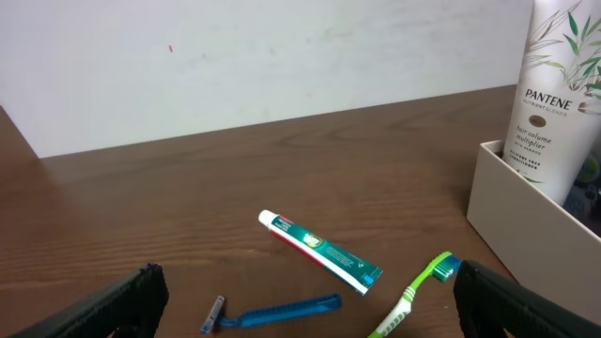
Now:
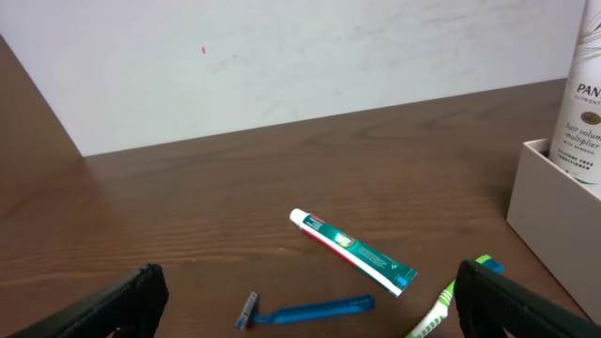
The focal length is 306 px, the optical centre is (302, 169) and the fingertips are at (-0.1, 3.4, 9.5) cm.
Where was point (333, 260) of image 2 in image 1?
[301, 261]
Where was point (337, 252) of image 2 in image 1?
[305, 252]
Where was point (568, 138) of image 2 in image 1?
[518, 140]
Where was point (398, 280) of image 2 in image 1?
[365, 278]
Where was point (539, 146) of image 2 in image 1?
[494, 147]
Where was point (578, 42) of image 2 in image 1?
[526, 50]
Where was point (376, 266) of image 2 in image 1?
[343, 265]
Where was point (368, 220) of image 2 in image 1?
[336, 220]
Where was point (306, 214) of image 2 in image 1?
[275, 215]
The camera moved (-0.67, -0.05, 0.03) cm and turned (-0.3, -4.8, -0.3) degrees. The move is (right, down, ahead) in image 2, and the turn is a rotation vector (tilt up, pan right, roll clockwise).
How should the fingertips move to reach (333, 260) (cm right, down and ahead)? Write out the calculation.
Same point in image 1: (301, 261)
Lens distortion: small
Without the rotation = (301, 261) rotated by (0.3, 4.8, 0.3) degrees = (326, 260)
Disparity in x = 326 − 333 = -7 px, too small to triangulate
Depth by eye ≈ 31.0 cm
Right of the camera = (x − centre x) × depth / focal length = (333 − 302) × 31.0 / 306 = 3.1 cm
Down from the camera = (y − centre y) × depth / focal length = (260 − 169) × 31.0 / 306 = 9.2 cm
From the fingertips = (right, down, depth) − fingertips = (3.1, 9.2, 31.0) − (-0.1, 3.4, 9.5) = (3.2, 5.8, 21.5) cm
Between the fingers? no
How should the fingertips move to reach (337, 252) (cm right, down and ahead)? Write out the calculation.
Same point in image 1: (305, 252)
Lens distortion: small
Without the rotation = (305, 252) rotated by (0.3, 4.8, 0.3) degrees = (330, 251)
Disparity in x = 330 − 337 = -7 px, too small to triangulate
Depth by eye ≈ 30.1 cm
Right of the camera = (x − centre x) × depth / focal length = (337 − 302) × 30.1 / 306 = 3.4 cm
Down from the camera = (y − centre y) × depth / focal length = (252 − 169) × 30.1 / 306 = 8.2 cm
From the fingertips = (right, down, depth) − fingertips = (3.4, 8.2, 30.1) − (-0.1, 3.4, 9.5) = (3.5, 4.8, 20.6) cm
Between the fingers? no
